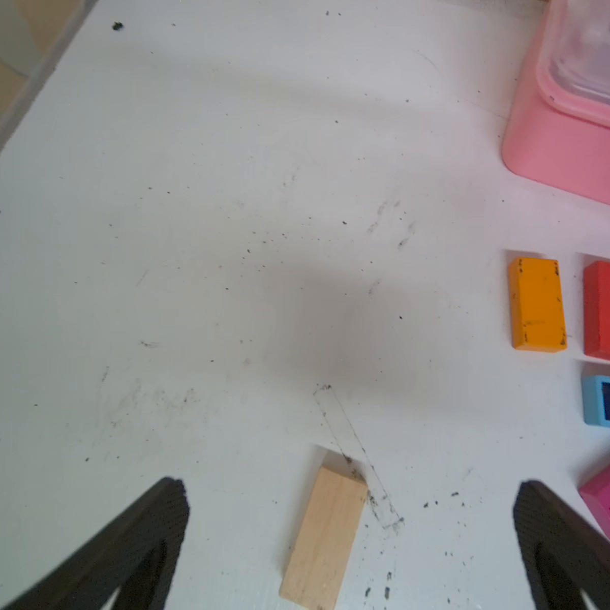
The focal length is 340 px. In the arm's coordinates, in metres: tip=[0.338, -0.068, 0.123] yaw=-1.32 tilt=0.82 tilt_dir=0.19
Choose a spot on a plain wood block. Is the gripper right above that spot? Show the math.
Plain wood block: at (335, 507)
Going straight down, the gripper lands at: (339, 463)
Offset right in the image: about -0.003 m
Offset up in the image: about -0.019 m
Image right, in the arm's axes = (cos(yaw), sin(yaw)) = (cos(-1.32), sin(-1.32)) = (0.248, -0.969)
Image up, in the arm's axes = (-sin(yaw), cos(yaw)) = (0.969, 0.248)
Move = offset right * image right + offset up * image up = -0.003 * (0.248, -0.969) + (-0.019) * (0.969, 0.248) = (-0.019, -0.002) m
Goal = tip + move = (0.338, -0.068) + (-0.019, -0.002) = (0.319, -0.070) m
Distance to move = sqrt((-0.019)^2 + (-0.002)^2) = 0.019 m
Lined up (within 0.02 m)? 0.019 < 0.02, so yes
